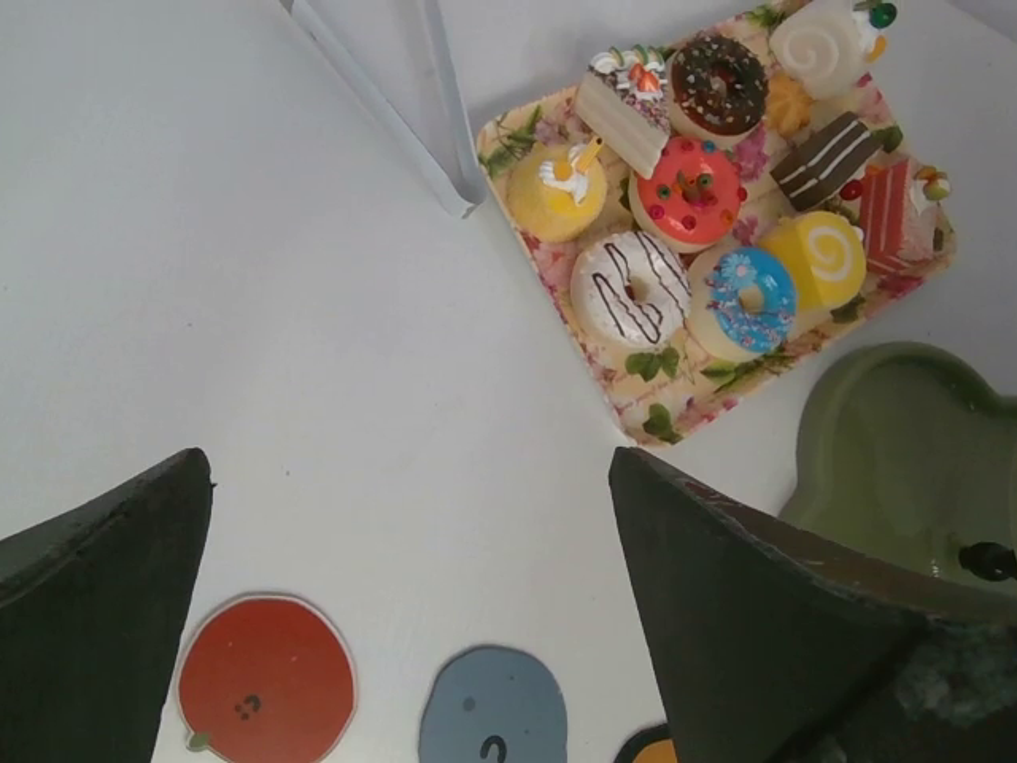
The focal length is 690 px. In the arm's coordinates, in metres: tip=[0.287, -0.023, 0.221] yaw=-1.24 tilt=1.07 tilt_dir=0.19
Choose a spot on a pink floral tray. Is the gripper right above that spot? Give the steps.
Pink floral tray: at (653, 420)
Where the gripper would land: (314, 486)
Offset right in the image: about 0.198 m
Offset up in the image: about 0.039 m
Image right, in the arm's axes = (cos(yaw), sin(yaw)) = (cos(-1.24), sin(-1.24)) = (0.325, -0.946)
Image up, in the arm's axes = (-sin(yaw), cos(yaw)) = (0.946, 0.325)
Move = offset right * image right + offset up * image up = 0.198 * (0.325, -0.946) + 0.039 * (0.946, 0.325) = (0.101, -0.175) m
Target = tip + move = (0.287, -0.023) + (0.101, -0.175) = (0.388, -0.198) m
Distance to move = sqrt(0.101^2 + (-0.175)^2) = 0.202 m
Lined up (within 0.02 m)? 0.202 >= 0.02, so no
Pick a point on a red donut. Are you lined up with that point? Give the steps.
Red donut: at (690, 191)
Where the gripper would land: (314, 486)
Offset right in the image: about 0.209 m
Offset up in the image: about 0.169 m
Image right, in the arm's axes = (cos(yaw), sin(yaw)) = (cos(-1.24), sin(-1.24)) = (0.325, -0.946)
Image up, in the arm's axes = (-sin(yaw), cos(yaw)) = (0.946, 0.325)
Move = offset right * image right + offset up * image up = 0.209 * (0.325, -0.946) + 0.169 * (0.946, 0.325) = (0.228, -0.143) m
Target = tip + move = (0.287, -0.023) + (0.228, -0.143) = (0.515, -0.166) m
Distance to move = sqrt(0.228^2 + (-0.143)^2) = 0.269 m
Lined up (within 0.02 m)? 0.269 >= 0.02, so no
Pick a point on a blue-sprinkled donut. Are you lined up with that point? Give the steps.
Blue-sprinkled donut: at (749, 298)
Where the gripper would land: (314, 486)
Offset right in the image: about 0.248 m
Offset up in the image: about 0.109 m
Image right, in the arm's axes = (cos(yaw), sin(yaw)) = (cos(-1.24), sin(-1.24)) = (0.325, -0.946)
Image up, in the arm's axes = (-sin(yaw), cos(yaw)) = (0.946, 0.325)
Move = offset right * image right + offset up * image up = 0.248 * (0.325, -0.946) + 0.109 * (0.946, 0.325) = (0.184, -0.199) m
Target = tip + move = (0.287, -0.023) + (0.184, -0.199) = (0.471, -0.222) m
Distance to move = sqrt(0.184^2 + (-0.199)^2) = 0.271 m
Lined up (within 0.02 m)? 0.271 >= 0.02, so no
